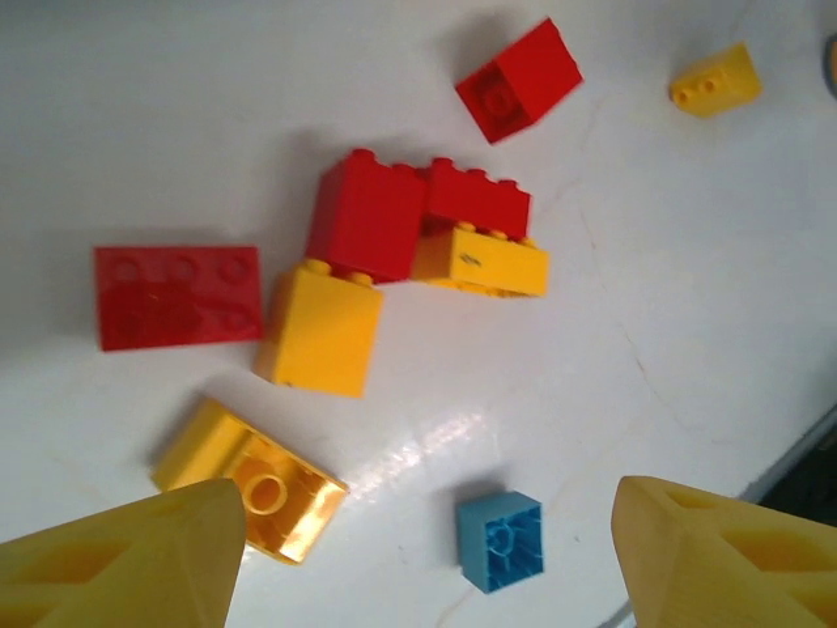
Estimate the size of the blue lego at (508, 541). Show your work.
True span ≈ 3.6 cm
Edge pixels: (459, 545), (540, 540)
Apparent span = sqrt((540 - 459)^2 + (545 - 540)^2) = 81 px
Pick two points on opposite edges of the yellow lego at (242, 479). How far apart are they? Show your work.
True span ≈ 5.9 cm
Edge pixels: (178, 438), (320, 530)
Apparent span = sqrt((320 - 178)^2 + (530 - 438)^2) = 169 px
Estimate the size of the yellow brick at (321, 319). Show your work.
True span ≈ 3.7 cm
Edge pixels: (306, 387), (331, 276)
Apparent span = sqrt((331 - 306)^2 + (387 - 276)^2) = 114 px
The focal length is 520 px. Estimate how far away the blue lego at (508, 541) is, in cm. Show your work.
Depth = focal length * true span / apparent span = 520 * 3.6 / 81 = 23.1 cm
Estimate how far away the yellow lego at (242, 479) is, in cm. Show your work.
Depth = focal length * true span / apparent span = 520 * 5.9 / 169 = 18.2 cm
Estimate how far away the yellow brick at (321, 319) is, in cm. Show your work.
Depth = focal length * true span / apparent span = 520 * 3.7 / 114 = 16.9 cm
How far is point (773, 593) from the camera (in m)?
0.056
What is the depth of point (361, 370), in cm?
17.7
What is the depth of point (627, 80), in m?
0.287
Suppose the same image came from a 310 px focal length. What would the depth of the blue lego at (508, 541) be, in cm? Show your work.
Depth = focal length * true span / apparent span = 310 * 3.6 / 81 = 13.8 cm
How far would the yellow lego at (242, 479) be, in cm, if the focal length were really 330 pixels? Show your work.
Depth = focal length * true span / apparent span = 330 * 5.9 / 169 = 11.5 cm
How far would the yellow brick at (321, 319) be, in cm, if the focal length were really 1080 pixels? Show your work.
Depth = focal length * true span / apparent span = 1080 * 3.7 / 114 = 35.1 cm
